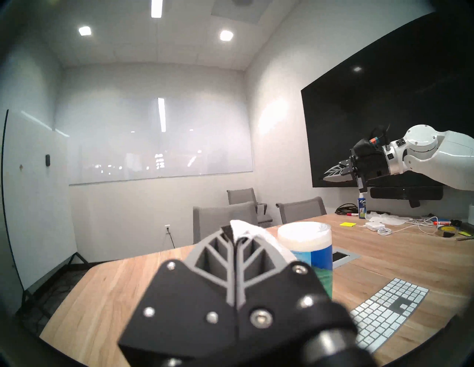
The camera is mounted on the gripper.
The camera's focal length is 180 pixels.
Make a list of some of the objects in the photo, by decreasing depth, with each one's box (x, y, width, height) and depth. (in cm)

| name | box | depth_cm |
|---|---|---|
| gray office chair | [227, 188, 46, 39] | 287.5 |
| whiteboard | [55, 94, 198, 90] | 238.6 |
| black cable | [335, 203, 23, 12] | 141.8 |
| gray office chair | [276, 197, 51, 27] | 134.4 |
| gray office chair | [193, 201, 65, 43] | 125.4 |
| blue spray can | [358, 193, 8, 26] | 113.8 |
| white keyboard | [350, 278, 79, 75] | 29.4 |

